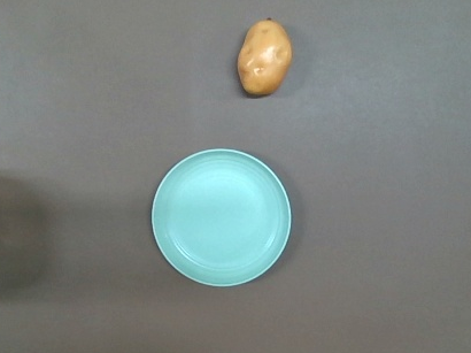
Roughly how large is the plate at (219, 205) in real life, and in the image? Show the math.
Physical size ≈ 19.6 cm
Edges: (152, 217), (290, 217)
Apparent size = 290 - 152 = 138 px
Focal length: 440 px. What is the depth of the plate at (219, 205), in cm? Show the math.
Distance = focal length * physical size / apparent size = 440 * 19.6 / 138 = 62.5 cm
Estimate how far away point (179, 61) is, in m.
0.61
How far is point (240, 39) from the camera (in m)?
0.60
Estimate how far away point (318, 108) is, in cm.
61.3
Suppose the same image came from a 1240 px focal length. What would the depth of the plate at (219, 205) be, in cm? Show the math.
Distance = focal length * physical size / apparent size = 1240 * 19.6 / 138 = 176.1 cm
